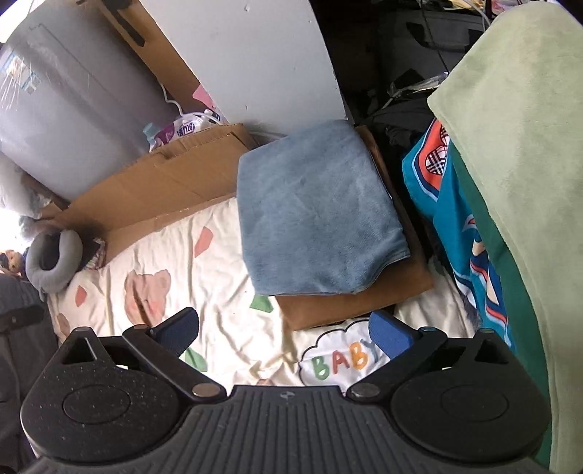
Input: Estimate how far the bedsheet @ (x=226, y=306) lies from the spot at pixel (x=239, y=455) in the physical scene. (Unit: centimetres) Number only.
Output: 55.2
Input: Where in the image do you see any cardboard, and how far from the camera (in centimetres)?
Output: (x=349, y=302), 42.5 cm
